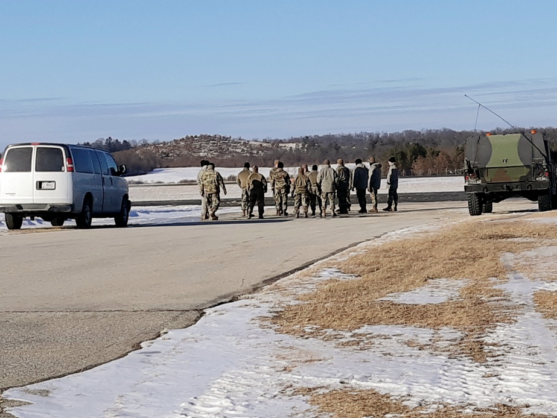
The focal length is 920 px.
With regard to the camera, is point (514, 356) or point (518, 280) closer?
point (514, 356)

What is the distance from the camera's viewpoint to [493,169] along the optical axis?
24.5 metres

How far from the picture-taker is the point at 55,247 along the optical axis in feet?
52.8

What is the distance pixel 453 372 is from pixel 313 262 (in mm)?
6908

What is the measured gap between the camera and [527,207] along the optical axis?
3074 centimetres

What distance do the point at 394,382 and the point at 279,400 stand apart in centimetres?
76

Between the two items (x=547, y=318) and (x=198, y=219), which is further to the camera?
(x=198, y=219)

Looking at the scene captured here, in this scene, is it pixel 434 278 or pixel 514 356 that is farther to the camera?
pixel 434 278

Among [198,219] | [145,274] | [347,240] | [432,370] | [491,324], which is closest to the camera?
[432,370]

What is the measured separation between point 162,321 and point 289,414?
340 centimetres

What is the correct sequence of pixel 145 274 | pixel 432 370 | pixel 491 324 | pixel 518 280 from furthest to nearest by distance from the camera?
pixel 145 274, pixel 518 280, pixel 491 324, pixel 432 370

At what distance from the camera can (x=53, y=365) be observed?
20.7 ft

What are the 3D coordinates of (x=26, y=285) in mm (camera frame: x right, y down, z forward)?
(-2942, 889, 10735)

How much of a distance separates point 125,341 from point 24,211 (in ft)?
47.3

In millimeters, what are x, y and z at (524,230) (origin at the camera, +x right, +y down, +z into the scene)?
(4372, 386, 16350)

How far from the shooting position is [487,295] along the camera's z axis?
29.0ft

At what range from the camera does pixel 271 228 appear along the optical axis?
21187mm

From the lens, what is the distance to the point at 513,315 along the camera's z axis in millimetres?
7705

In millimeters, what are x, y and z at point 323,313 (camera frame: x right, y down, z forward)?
(390, 913, 8041)

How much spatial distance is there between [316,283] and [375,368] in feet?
14.1

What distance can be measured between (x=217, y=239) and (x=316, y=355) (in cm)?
1124

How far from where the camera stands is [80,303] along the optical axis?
9271 millimetres

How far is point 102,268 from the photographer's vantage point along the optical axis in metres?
12.5
